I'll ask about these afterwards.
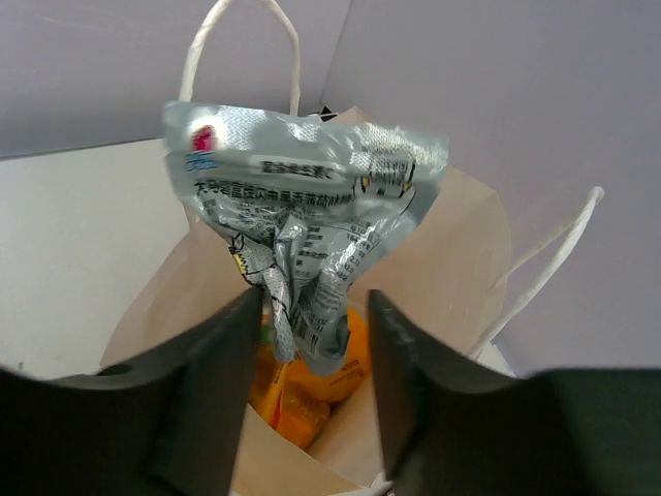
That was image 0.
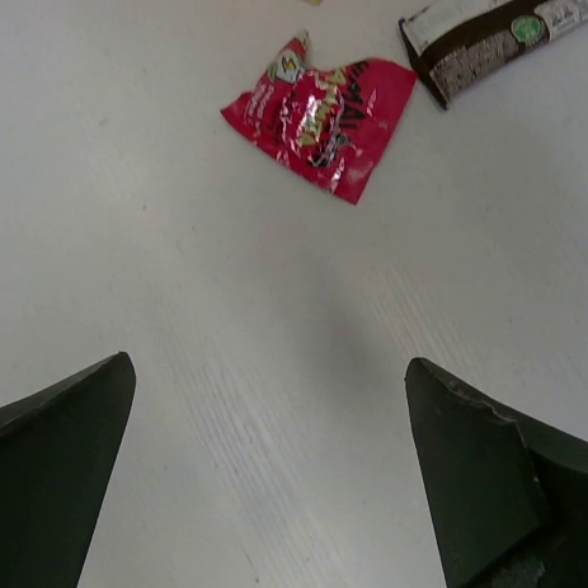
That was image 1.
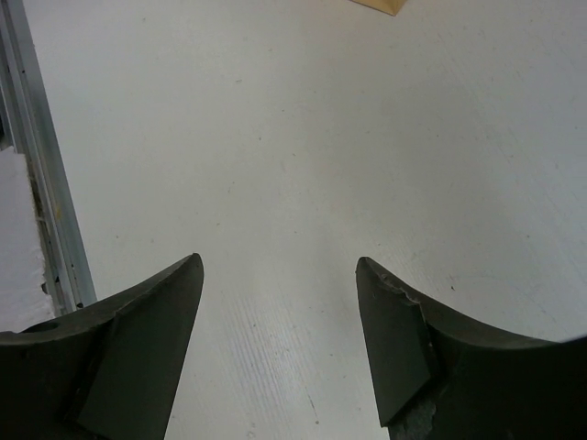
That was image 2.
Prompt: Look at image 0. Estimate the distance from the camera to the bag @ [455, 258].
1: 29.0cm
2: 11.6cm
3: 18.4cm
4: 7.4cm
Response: 1: 29.0cm

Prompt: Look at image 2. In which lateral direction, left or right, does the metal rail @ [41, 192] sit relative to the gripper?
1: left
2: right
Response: 1: left

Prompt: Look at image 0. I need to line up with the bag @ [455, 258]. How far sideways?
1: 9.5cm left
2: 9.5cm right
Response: 2: 9.5cm right

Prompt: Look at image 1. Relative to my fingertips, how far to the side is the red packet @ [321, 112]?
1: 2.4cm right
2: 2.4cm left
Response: 1: 2.4cm right

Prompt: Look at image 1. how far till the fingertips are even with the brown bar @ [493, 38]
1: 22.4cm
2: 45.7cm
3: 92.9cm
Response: 1: 22.4cm

